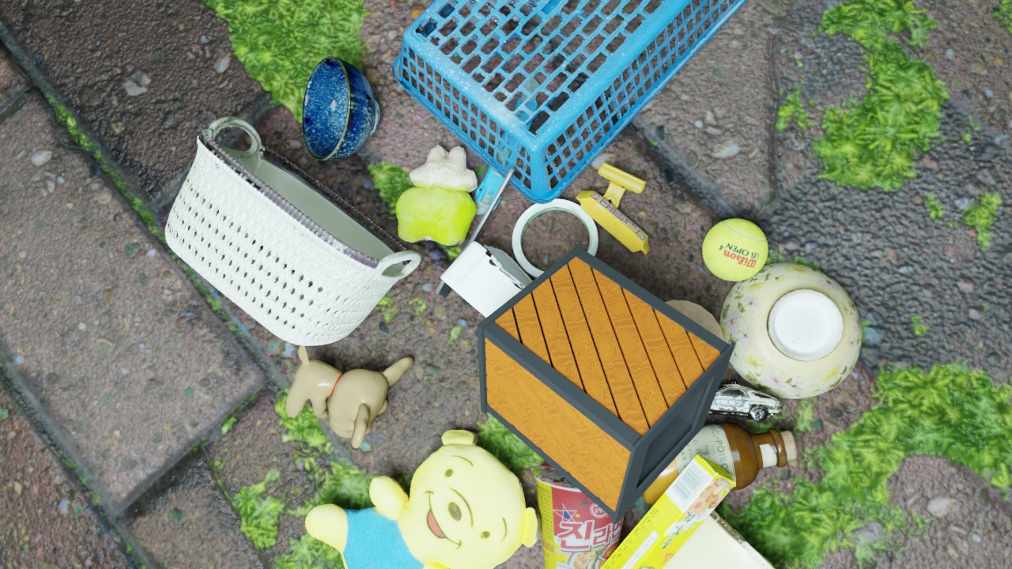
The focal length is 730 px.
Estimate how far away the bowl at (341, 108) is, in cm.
82.6
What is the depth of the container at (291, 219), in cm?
76.4
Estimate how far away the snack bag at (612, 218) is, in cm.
79.2
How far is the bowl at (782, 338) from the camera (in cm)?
74.0
